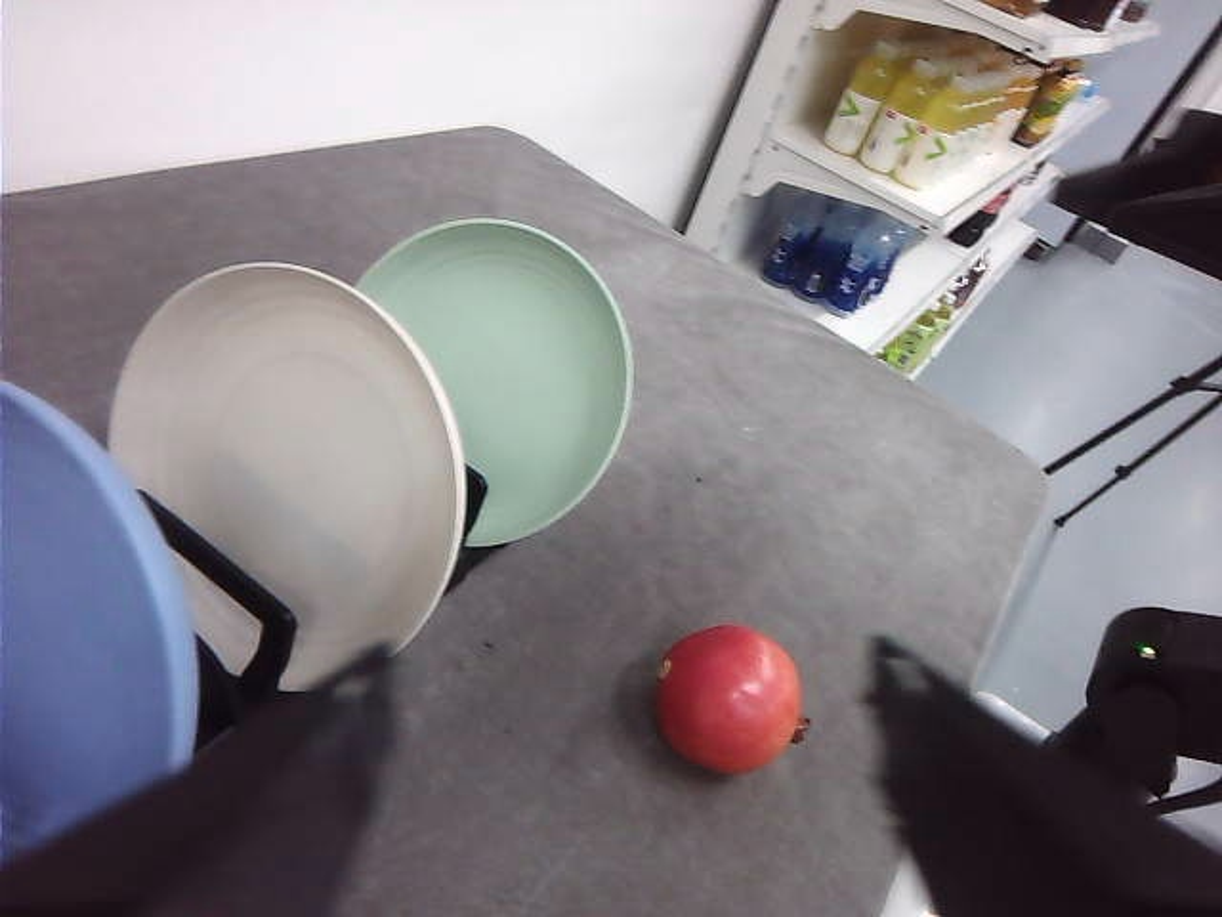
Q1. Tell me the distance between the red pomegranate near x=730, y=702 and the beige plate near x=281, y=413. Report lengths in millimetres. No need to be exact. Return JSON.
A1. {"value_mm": 277}

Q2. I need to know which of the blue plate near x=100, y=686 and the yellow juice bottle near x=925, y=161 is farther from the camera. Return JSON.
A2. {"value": "yellow juice bottle"}

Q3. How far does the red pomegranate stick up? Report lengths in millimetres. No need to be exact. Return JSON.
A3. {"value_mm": 69}

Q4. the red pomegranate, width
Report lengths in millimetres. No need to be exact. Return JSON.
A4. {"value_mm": 83}

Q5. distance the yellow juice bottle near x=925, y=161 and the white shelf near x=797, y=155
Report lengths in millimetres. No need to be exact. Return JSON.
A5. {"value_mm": 225}

